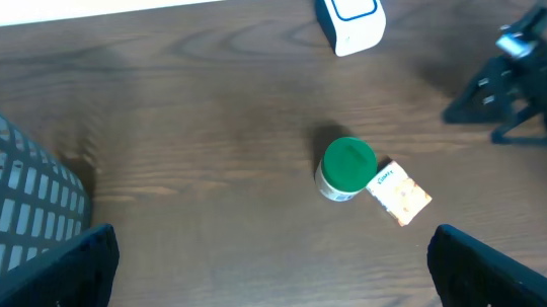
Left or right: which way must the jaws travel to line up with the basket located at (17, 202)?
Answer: Looks like left.
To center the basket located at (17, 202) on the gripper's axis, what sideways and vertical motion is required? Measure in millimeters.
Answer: Move the gripper 223 millimeters to the left and 115 millimeters down.
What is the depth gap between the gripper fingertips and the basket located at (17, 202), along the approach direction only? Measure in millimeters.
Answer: About 158 millimeters along the axis.
